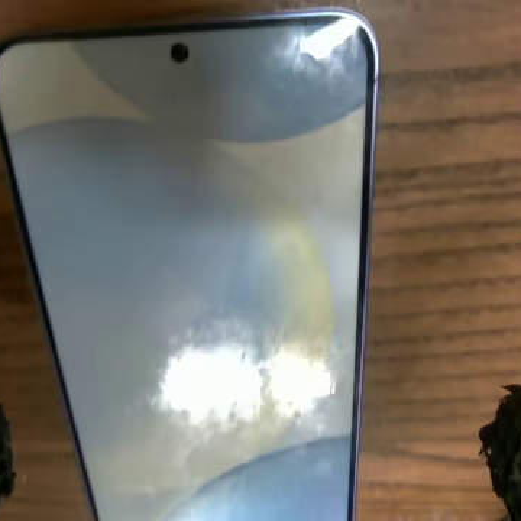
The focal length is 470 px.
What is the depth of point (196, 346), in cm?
11.4
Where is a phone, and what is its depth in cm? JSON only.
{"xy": [187, 130], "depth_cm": 9.6}
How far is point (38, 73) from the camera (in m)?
0.092
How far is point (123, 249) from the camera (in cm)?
10.5
